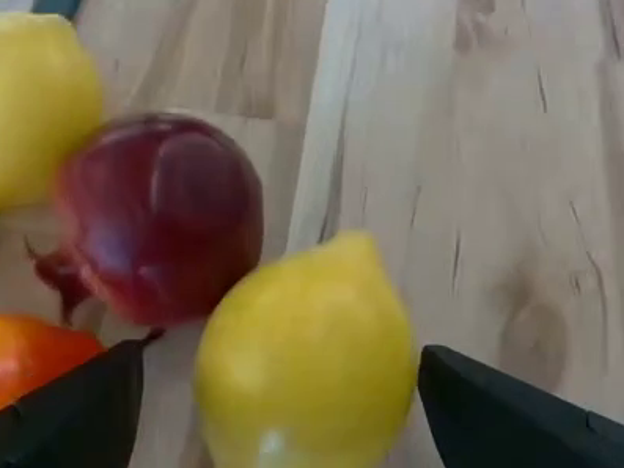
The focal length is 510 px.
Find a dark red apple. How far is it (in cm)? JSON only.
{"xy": [157, 212], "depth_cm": 10.3}
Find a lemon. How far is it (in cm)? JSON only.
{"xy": [302, 372], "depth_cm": 9.0}
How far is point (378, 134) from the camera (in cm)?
15.4
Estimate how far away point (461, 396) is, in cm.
9.0
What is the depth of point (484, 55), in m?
0.165
